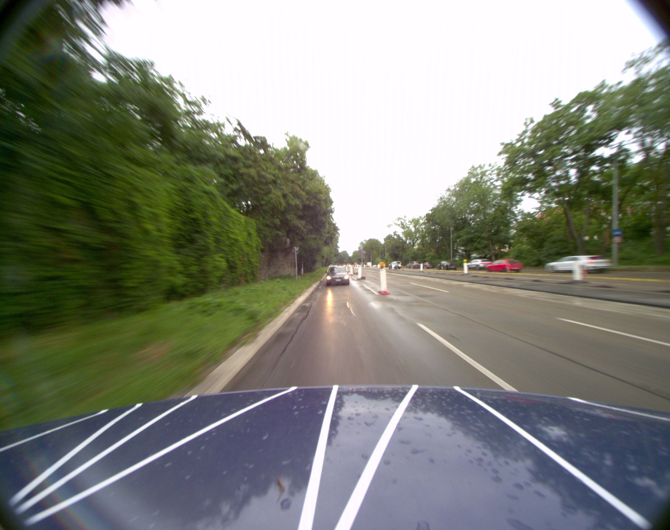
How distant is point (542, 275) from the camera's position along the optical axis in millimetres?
19152

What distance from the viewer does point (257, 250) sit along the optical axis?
15.4 meters

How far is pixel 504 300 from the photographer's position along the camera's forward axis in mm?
9076

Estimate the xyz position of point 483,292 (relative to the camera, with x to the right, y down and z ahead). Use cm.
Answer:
(717, 118, 1144)

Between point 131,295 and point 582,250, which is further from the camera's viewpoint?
point 582,250

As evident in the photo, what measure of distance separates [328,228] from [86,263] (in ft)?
74.3

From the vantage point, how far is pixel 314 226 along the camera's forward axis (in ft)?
84.3

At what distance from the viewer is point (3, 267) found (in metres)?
3.97

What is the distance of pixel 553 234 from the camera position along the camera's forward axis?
28072 millimetres

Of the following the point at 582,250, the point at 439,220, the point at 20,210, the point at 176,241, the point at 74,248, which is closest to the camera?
the point at 20,210

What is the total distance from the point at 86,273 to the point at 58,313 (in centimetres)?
89

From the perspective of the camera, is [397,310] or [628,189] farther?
[628,189]

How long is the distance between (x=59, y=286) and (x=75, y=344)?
174 centimetres

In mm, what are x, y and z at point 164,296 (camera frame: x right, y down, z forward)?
(-5438, 907, 7444)

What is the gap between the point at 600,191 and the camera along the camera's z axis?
22.7 meters

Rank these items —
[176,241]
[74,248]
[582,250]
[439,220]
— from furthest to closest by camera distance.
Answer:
[439,220]
[582,250]
[176,241]
[74,248]

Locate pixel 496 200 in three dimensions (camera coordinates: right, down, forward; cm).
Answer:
(2811, -1167, 4114)

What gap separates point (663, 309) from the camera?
6.81 m

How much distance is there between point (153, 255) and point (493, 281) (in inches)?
725

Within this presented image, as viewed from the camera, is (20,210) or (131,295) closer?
(20,210)

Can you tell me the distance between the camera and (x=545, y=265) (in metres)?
27.9

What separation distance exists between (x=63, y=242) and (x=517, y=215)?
4719cm

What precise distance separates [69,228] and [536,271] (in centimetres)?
3174
